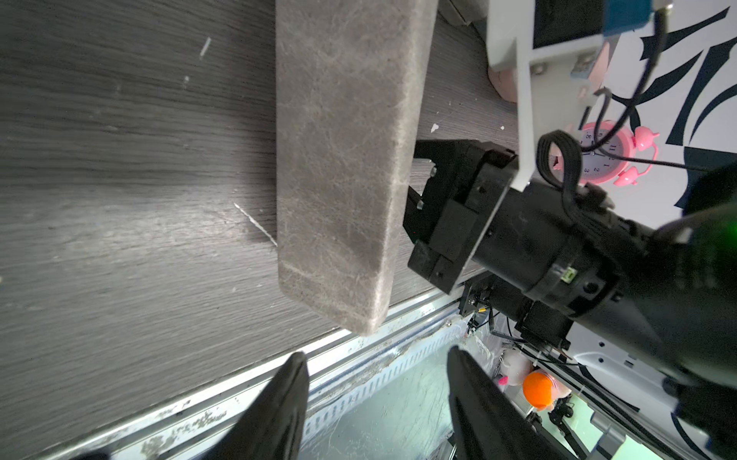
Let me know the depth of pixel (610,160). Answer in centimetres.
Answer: Somewhere near 45.2 cm.
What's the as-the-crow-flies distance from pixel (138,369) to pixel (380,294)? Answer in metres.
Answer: It comes to 0.152 m.
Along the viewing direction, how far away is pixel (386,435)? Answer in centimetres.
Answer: It's roughly 41.7 cm from the lens.
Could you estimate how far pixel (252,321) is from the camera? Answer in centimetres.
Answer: Estimated at 18.9 cm.
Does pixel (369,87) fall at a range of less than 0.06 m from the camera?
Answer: no
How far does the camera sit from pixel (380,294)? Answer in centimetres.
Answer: About 12.4 cm from the camera.
